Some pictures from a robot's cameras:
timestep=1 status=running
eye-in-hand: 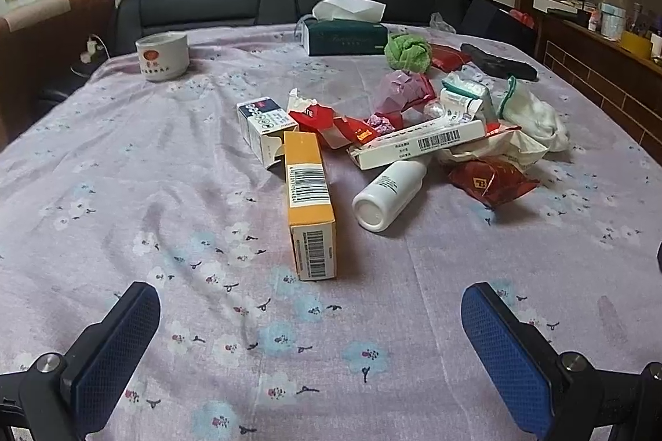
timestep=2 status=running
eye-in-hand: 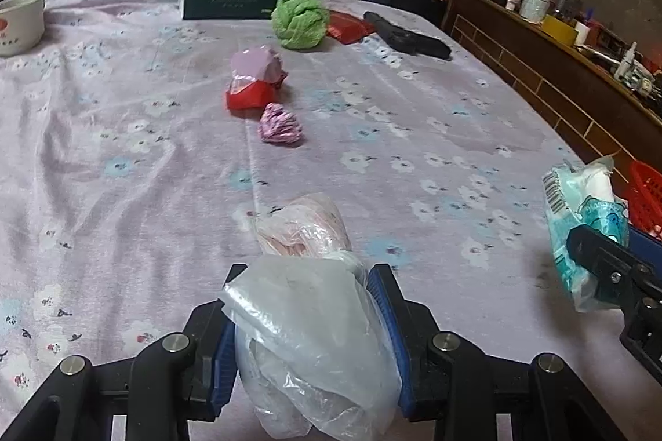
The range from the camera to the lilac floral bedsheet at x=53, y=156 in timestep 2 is 21 cm.
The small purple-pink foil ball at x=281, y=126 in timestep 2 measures 3 cm across.
